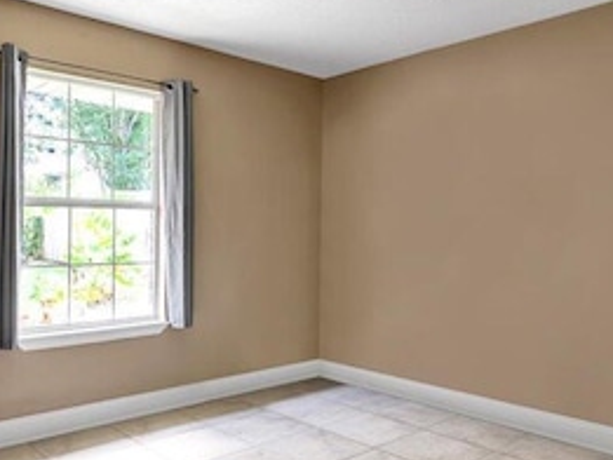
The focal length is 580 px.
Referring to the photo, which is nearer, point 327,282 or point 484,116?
point 484,116

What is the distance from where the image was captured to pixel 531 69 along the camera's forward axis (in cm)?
376

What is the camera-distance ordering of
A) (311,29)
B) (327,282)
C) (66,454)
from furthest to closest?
(327,282), (311,29), (66,454)

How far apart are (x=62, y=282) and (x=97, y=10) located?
67.4 inches

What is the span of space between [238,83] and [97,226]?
5.13ft

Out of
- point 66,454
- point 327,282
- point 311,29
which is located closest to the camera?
point 66,454

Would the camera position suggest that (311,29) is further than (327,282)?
No

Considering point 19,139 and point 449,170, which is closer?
point 19,139

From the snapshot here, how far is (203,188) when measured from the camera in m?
4.32

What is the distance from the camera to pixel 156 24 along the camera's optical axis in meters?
3.86

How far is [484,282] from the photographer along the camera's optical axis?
3.96 m

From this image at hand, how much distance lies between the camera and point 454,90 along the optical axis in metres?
4.18

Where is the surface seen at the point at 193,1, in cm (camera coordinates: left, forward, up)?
(67, 346, 134)

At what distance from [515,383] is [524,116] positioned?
1717 mm

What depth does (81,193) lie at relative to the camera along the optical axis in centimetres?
377

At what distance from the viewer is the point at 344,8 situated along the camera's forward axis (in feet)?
11.7

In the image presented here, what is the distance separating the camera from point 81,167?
12.4 ft

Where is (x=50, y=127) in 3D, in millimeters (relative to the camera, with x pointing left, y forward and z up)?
(1608, 3648, 637)

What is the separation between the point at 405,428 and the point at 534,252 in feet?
4.55

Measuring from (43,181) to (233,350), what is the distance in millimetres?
1843

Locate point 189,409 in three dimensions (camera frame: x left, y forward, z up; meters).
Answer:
(0.84, 4.10, -1.27)

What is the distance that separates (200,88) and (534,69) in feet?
7.52

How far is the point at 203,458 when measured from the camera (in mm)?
3185
